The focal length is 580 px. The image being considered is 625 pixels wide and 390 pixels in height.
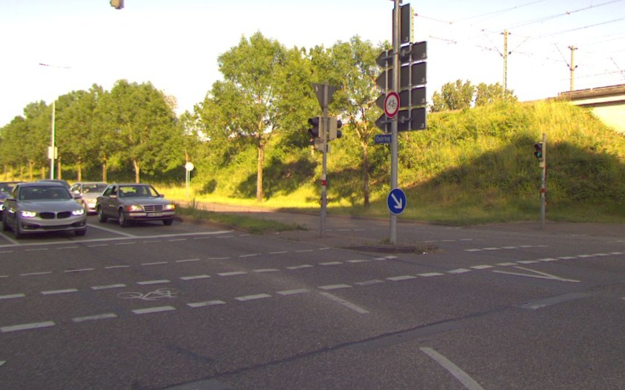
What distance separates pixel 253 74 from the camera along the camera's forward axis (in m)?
35.5

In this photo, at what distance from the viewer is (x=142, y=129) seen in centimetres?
5321

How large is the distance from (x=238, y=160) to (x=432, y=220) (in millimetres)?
42078

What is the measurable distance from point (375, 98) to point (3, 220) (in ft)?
40.0

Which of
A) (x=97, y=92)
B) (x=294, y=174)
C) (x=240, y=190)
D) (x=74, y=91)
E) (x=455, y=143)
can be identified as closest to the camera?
(x=455, y=143)

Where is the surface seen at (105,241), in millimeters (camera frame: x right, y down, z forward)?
(-5211, 1135, 14850)

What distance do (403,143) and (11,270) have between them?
3347cm

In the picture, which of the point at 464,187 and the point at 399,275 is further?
the point at 464,187

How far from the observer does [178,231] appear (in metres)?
17.2

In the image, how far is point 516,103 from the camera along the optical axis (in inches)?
1332

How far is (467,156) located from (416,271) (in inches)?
945

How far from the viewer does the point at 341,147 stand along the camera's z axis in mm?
47567

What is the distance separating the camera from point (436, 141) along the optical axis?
117 ft

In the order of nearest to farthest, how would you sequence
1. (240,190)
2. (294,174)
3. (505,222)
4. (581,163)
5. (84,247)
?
(84,247) → (505,222) → (581,163) → (294,174) → (240,190)

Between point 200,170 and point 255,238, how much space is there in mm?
54609

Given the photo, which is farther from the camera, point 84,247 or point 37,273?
point 84,247

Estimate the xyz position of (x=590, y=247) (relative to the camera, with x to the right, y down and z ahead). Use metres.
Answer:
(6.75, 1.22, 14.04)

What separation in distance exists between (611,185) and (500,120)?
9421 mm

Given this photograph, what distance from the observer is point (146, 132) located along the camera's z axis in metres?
55.2

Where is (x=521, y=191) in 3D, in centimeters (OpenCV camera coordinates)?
(999, -15, 2759)

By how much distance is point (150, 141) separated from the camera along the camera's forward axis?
177ft

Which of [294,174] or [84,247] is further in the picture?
[294,174]

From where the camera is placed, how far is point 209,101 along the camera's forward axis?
37.1m
